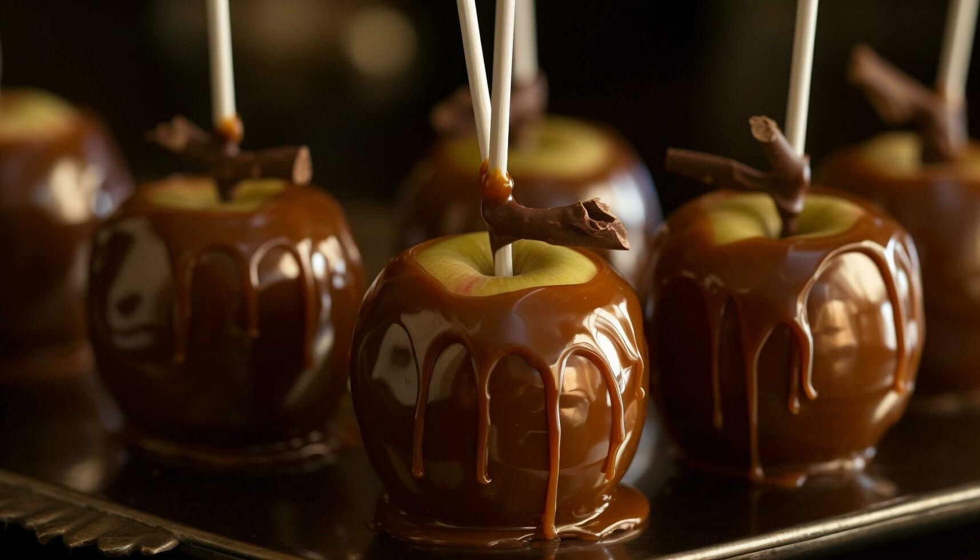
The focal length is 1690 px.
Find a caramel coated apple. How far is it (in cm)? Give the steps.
Position in the image: (501, 395)
Edges: (451, 236), (548, 536)
Apparent size = √((548 - 451)² + (536 - 236)²) = 315 px
Real size ≈ 8.4 cm
Distance from the camera = focal length × real size / apparent size = 1690 × 8.4 / 315 = 45.1 cm
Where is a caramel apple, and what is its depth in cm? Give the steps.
Position in the image: (779, 321)
Edges: (759, 118), (797, 483)
Apparent size = √((797 - 759)² + (483 - 118)²) = 367 px
Real size ≈ 10.7 cm
Distance from the camera = focal length × real size / apparent size = 1690 × 10.7 / 367 = 49.3 cm
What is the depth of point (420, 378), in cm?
44.3
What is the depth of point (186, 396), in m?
0.509
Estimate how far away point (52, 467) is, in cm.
51.9
